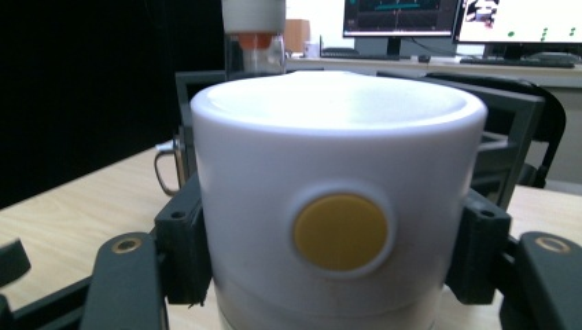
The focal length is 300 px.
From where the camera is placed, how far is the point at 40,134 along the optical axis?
1.180m

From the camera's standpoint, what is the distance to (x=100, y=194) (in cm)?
45.9

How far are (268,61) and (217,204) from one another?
24.5 centimetres

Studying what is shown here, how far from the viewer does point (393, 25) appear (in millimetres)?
1712

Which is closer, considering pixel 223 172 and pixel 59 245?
pixel 223 172

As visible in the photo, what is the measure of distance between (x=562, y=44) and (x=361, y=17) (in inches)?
38.40

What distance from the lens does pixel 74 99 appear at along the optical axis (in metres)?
1.278

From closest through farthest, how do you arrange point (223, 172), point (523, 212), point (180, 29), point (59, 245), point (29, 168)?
1. point (223, 172)
2. point (59, 245)
3. point (523, 212)
4. point (29, 168)
5. point (180, 29)

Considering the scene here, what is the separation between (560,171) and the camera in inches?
52.73

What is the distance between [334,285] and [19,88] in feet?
4.875

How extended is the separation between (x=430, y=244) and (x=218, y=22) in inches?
63.31

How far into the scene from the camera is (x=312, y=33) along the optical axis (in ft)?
12.719

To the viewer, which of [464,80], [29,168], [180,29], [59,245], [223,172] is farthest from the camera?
[180,29]

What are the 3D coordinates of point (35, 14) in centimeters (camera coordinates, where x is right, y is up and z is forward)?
(-95.0, 56.0, 110.8)

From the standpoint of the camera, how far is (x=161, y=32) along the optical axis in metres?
1.486

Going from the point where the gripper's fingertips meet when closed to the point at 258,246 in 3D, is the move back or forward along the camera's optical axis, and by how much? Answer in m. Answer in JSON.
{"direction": "back", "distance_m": 0.053}

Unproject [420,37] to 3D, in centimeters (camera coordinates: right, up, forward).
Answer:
(73.6, 71.7, 167.7)

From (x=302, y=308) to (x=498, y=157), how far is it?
236mm

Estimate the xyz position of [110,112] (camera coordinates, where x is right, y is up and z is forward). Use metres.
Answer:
(-0.868, 0.255, 1.435)

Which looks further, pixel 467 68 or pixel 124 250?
pixel 467 68

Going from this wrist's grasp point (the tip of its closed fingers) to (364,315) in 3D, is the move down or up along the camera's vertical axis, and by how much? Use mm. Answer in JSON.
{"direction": "down", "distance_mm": 25}

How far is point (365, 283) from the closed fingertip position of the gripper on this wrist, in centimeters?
5.6

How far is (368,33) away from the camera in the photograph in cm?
177.8

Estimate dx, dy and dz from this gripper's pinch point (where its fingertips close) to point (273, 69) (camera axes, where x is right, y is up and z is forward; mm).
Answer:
(-25, 98, 176)

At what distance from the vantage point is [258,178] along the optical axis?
53 millimetres

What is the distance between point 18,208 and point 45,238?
11.5 centimetres

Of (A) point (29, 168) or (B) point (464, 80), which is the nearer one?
(B) point (464, 80)
